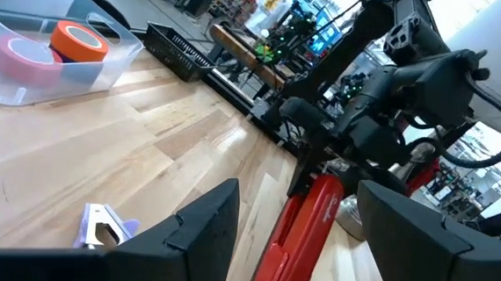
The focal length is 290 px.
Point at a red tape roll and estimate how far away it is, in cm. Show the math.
Position in the image: (25, 60)
Edges: (18, 81), (31, 40)
Size in the image = sqrt((31 - 18)^2 + (81 - 40)^2) = 43 px
Real size: about 4.2 cm
Distance from the camera = focal length * real size / size in the image = 290 * 4.2 / 43 = 28.3 cm
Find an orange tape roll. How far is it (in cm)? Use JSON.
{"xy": [80, 46], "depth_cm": 35.9}
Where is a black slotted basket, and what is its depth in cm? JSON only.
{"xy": [166, 43], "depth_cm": 62.6}
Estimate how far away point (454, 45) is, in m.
0.49
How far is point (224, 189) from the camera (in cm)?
9.4
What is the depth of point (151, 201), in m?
0.32
